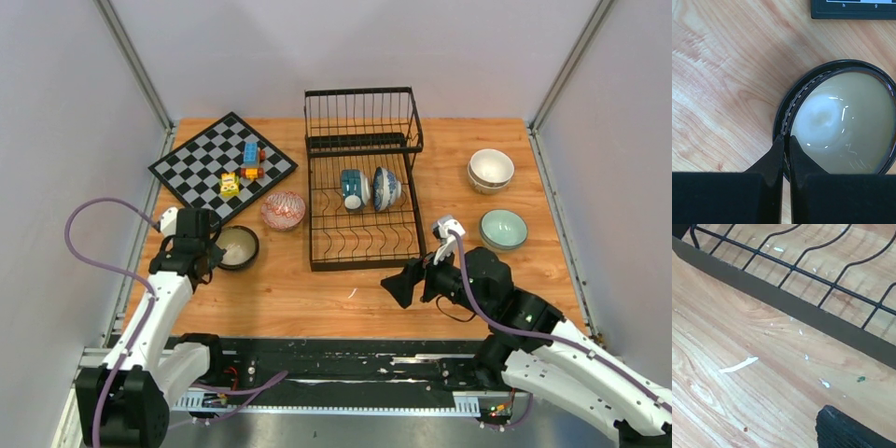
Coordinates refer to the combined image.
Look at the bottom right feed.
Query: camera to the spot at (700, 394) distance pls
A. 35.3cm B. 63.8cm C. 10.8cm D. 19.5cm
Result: A. 35.3cm
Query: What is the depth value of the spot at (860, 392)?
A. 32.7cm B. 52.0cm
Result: A. 32.7cm
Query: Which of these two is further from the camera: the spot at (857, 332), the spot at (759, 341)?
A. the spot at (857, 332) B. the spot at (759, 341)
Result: B. the spot at (759, 341)
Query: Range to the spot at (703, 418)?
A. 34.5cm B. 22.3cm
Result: A. 34.5cm
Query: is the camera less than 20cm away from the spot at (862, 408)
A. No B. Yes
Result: A. No
